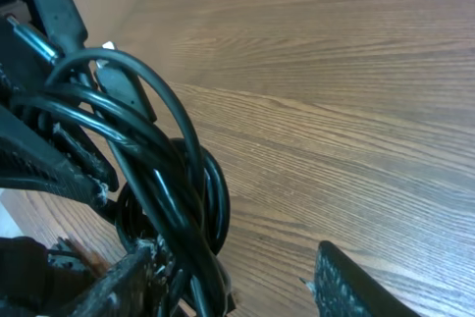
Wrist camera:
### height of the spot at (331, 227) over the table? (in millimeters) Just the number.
0

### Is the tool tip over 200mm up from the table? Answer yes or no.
yes

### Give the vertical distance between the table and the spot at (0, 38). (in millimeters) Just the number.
333

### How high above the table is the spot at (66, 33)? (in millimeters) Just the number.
321

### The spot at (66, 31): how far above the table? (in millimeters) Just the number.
322

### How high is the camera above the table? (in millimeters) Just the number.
355

